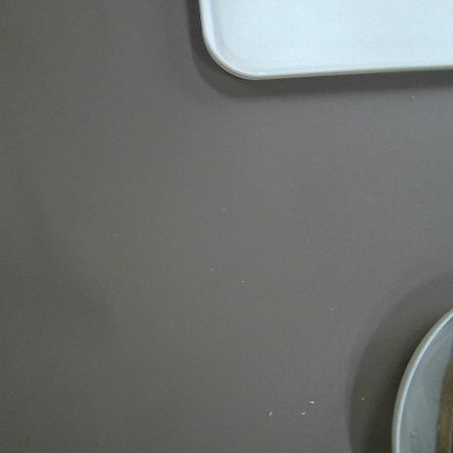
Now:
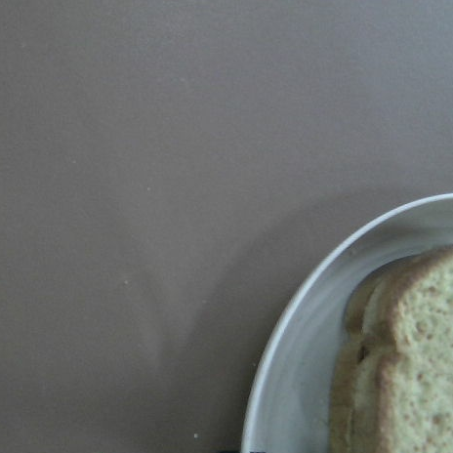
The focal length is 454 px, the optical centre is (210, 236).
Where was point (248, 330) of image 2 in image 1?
[398, 343]
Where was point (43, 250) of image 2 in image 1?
[296, 286]
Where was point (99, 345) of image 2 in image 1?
[319, 341]
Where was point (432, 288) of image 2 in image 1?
out of view
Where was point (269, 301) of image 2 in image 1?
[411, 328]
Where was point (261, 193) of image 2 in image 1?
[411, 266]
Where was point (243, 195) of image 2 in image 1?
[401, 266]
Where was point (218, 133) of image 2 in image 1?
[390, 229]
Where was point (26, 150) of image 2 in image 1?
[291, 232]
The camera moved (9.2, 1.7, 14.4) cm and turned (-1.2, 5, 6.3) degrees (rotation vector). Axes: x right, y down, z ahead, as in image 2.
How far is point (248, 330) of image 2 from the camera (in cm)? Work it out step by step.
Match in image 1: (398, 343)
Lens distortion: small
With the camera's turn undone = (398, 343) rotated by (1.2, -5, -6.3) degrees = (362, 311)
Shift in x = 362 - 248 = 114 px
Pixels from centre = 362 - 210 = 152 px
Depth = (focal length · move right - pixels from centre · move ahead) / shift = (454 · 9.2 - 152 · 14.4) / 114 = (4176.8 - 2188.8) / 114 = 1988 / 114 = 17.4 cm
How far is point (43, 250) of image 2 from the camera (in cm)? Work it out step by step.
Match in image 1: (296, 286)
Lens distortion: small
With the camera's turn undone = (296, 286) rotated by (1.2, -5, -6.3) degrees = (260, 268)
Shift in x = 260 - 43 = 217 px
Pixels from centre = 260 - 210 = 50 px
Depth = (focal length · move right - pixels from centre · move ahead) / shift = (454 · 9.2 - 50 · 14.4) / 217 = (4176.8 - 720) / 217 = 3456.8 / 217 = 15.9 cm
